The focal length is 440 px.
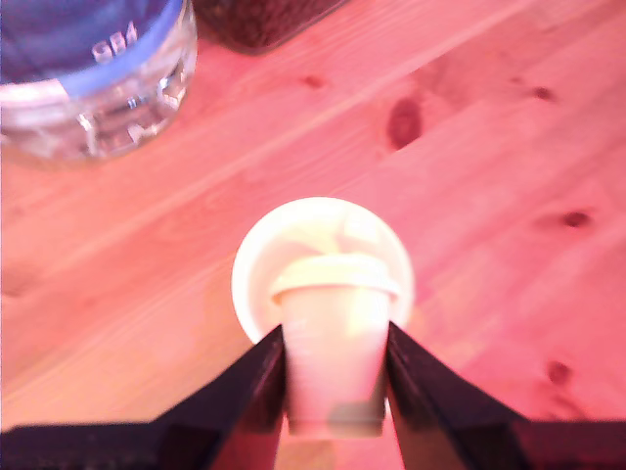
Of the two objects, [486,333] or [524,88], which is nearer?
[486,333]

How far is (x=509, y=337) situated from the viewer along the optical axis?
256mm

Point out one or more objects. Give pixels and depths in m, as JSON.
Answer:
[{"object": "coffee cup", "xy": [323, 230], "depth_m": 0.200}, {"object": "pale beige coffee capsule", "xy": [335, 343], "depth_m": 0.103}]

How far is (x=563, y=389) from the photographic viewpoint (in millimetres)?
249

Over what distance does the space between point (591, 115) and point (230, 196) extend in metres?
0.251

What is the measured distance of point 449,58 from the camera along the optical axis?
314mm

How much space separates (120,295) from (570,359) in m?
0.257

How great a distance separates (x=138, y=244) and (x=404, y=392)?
0.200 m

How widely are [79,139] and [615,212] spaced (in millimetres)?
325

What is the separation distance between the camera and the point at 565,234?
0.278 m

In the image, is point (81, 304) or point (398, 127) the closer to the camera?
point (81, 304)

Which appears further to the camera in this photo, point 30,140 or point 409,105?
point 409,105

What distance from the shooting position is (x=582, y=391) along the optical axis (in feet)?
0.818

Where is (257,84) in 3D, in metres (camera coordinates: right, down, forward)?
(-0.036, -0.100, 0.297)

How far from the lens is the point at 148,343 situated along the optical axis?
0.796 ft

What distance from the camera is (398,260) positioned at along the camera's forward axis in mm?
199

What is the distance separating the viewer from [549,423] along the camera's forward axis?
57 mm

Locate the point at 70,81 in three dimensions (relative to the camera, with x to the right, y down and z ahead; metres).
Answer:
(-0.103, -0.066, 0.192)
